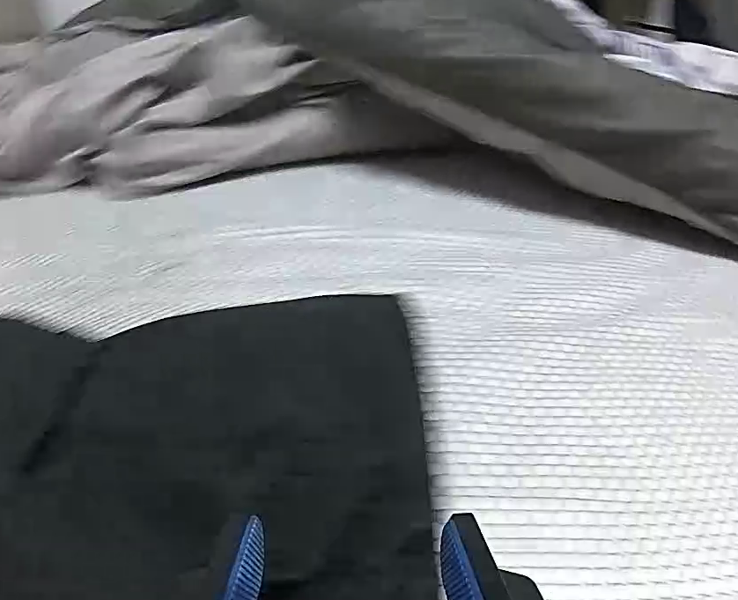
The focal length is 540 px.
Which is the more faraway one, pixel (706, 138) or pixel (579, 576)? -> pixel (706, 138)
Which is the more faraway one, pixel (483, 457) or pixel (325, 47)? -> pixel (325, 47)
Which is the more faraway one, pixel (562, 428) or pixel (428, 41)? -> pixel (428, 41)
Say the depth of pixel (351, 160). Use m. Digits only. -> 0.619
